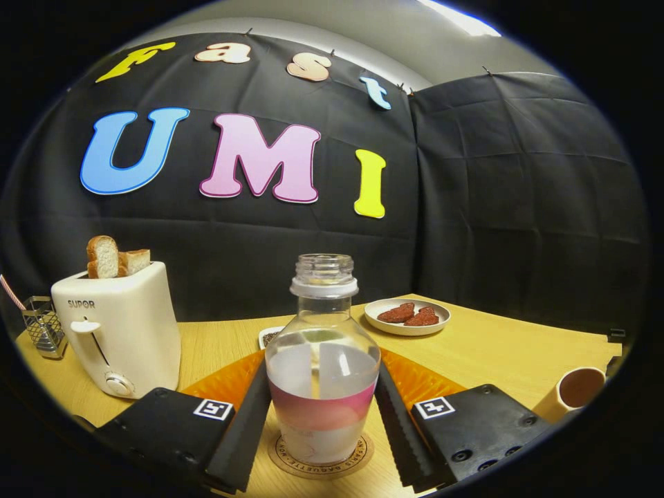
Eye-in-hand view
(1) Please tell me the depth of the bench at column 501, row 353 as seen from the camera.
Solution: 0.282 m
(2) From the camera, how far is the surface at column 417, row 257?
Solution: 1.030 m
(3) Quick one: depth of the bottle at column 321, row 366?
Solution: 0.088 m
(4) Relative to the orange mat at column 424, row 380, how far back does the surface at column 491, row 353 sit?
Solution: 0.197 m
